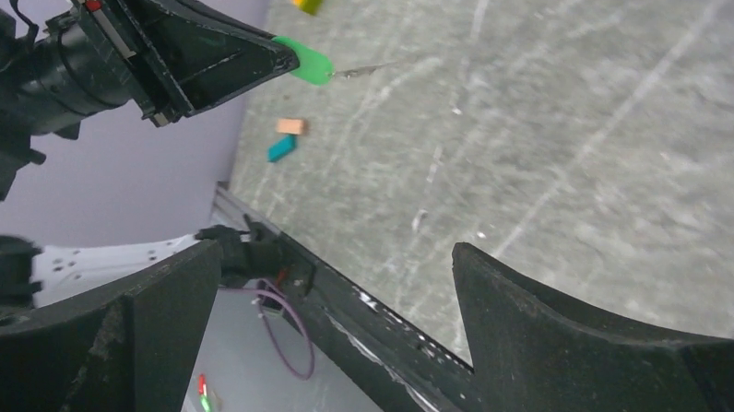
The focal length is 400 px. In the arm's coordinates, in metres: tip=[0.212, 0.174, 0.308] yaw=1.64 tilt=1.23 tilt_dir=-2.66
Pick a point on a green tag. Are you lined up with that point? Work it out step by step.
Green tag: pixel (314, 71)
Going straight down, the gripper lands at: (601, 256)
Gap right in the image ≈ -0.092 m
Gap up in the image ≈ 0.125 m
Image right, in the arm's axes = (cos(yaw), sin(yaw)) = (cos(1.64), sin(1.64)) = (-0.069, 0.998)
Image up, in the arm's axes = (-sin(yaw), cos(yaw)) = (-0.998, -0.069)
Move = gap right · image right + gap up · image up = -0.092 · (-0.069, 0.998) + 0.125 · (-0.998, -0.069) = (-0.118, -0.100) m
Target = tip + move = (0.212, 0.174) + (-0.118, -0.100) = (0.094, 0.074) m
Length of the move = √((-0.118)² + (-0.100)²) = 0.155 m
Lined up (within 0.02 m)? 0.155 ≥ 0.02, so no
